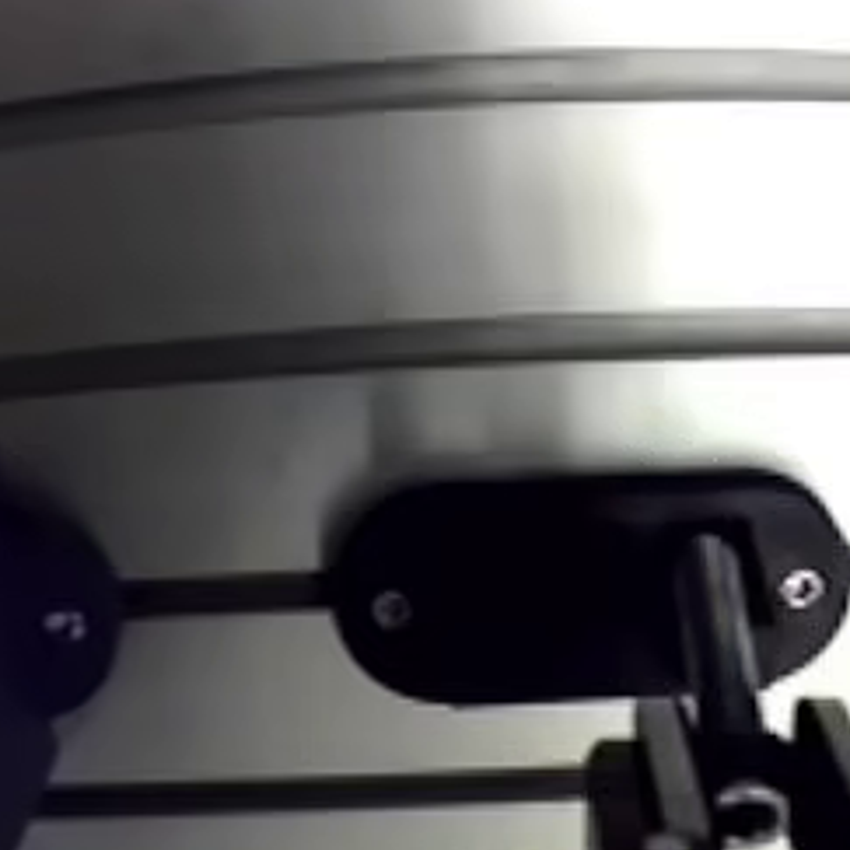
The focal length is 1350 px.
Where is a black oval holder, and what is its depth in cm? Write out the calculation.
Position in the image: (533, 599)
Endpoints: (584, 471), (594, 698)
Size in the image = sqrt((594 - 584)^2 + (698 - 471)^2) = 227 px
True size: about 4.5 cm
Distance = focal length * true size / size in the image = 1350 * 4.5 / 227 = 26.8 cm
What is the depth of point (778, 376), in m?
0.255
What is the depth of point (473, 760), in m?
0.294
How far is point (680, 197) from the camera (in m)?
0.238
